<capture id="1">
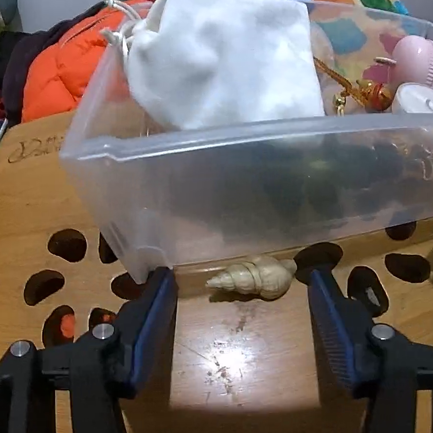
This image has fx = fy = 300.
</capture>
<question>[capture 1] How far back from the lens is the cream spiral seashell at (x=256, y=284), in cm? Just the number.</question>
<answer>11.5</answer>
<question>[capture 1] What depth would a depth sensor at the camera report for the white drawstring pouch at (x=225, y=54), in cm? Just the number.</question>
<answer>10.4</answer>
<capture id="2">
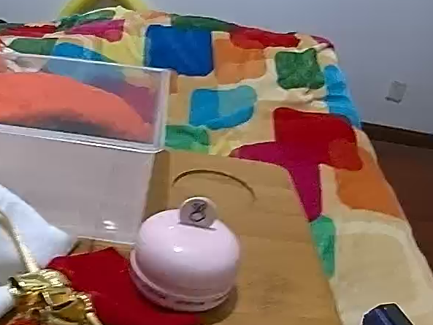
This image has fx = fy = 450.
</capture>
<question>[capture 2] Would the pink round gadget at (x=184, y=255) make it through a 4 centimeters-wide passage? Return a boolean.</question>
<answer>false</answer>
